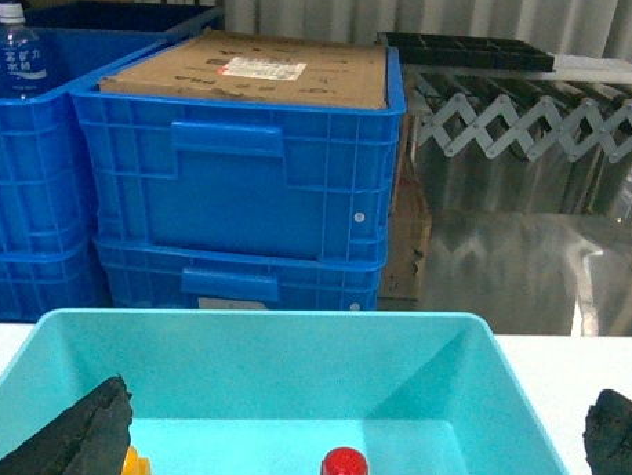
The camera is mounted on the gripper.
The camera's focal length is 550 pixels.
<question>Let me know the depth of the blue box seen at x=260, y=347.
A: 17cm B: 26cm C: 40cm D: 63cm</question>
<answer>C: 40cm</answer>
<question>Quick one: depth of the point at x=456, y=442?
A: 41cm B: 20cm</question>
<answer>A: 41cm</answer>
<question>Camera distance of the point at x=65, y=330?
A: 84cm B: 18cm C: 183cm D: 39cm</question>
<answer>D: 39cm</answer>
<question>From the camera's point of view, which is nearer: the point at x=236, y=470 or the point at x=417, y=116?
A: the point at x=417, y=116 B: the point at x=236, y=470</question>
<answer>B: the point at x=236, y=470</answer>
<question>Please tell me whether the point at x=623, y=141 or the point at x=287, y=467 is farther from the camera.
A: the point at x=623, y=141 B: the point at x=287, y=467</question>
<answer>A: the point at x=623, y=141</answer>
<question>The point at x=370, y=176 — depth?
A: 269cm B: 53cm C: 157cm D: 92cm</question>
<answer>B: 53cm</answer>
<question>How far is the point at x=236, y=470 away from the blue box seen at x=260, y=347?
A: 9cm B: 17cm C: 31cm D: 58cm</question>
<answer>A: 9cm</answer>
